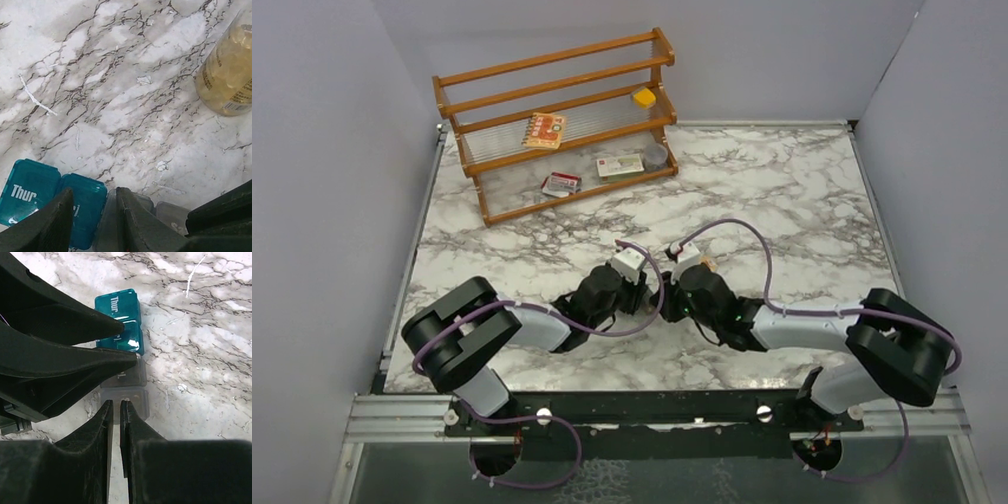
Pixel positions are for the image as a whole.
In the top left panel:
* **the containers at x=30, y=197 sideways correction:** Left 4 cm.
